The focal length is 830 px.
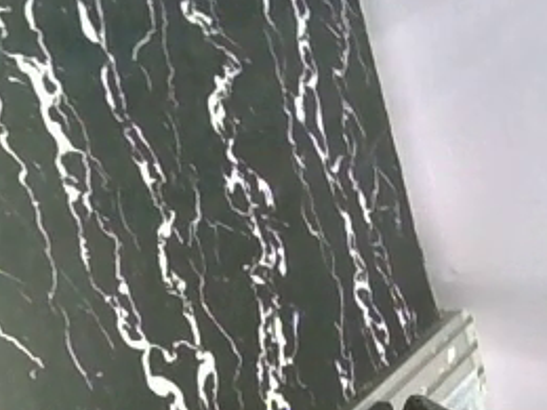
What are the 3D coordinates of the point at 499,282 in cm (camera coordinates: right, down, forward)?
(22.2, 7.9, 84.8)

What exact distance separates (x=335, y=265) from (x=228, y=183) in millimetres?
149

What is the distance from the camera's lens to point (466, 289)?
0.873 meters

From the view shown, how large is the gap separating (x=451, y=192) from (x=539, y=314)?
0.147 metres

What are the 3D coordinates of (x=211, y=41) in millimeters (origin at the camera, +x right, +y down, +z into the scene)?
(-46, -118, 616)

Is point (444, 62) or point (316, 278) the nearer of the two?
point (316, 278)

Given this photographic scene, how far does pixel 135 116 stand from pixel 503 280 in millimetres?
457

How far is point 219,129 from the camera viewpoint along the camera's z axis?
2.001ft

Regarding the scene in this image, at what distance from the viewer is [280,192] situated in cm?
66.1

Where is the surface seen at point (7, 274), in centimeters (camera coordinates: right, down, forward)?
(-14.8, 3.8, 44.4)

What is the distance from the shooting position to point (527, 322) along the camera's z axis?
0.849m

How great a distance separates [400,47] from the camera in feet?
2.707

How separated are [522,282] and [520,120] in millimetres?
159

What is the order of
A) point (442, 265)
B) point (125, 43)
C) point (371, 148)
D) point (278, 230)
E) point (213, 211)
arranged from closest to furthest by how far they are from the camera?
1. point (125, 43)
2. point (213, 211)
3. point (278, 230)
4. point (371, 148)
5. point (442, 265)

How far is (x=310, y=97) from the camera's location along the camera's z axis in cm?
71.2

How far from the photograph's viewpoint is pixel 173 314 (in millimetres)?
546

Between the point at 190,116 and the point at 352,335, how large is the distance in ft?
0.826

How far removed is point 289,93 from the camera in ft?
2.253

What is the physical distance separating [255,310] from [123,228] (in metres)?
0.141

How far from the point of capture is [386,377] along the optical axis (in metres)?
0.748

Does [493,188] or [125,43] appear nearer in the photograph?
[125,43]

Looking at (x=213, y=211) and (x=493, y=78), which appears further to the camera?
(x=493, y=78)

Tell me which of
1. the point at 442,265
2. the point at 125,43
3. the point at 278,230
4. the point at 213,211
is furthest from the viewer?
the point at 442,265
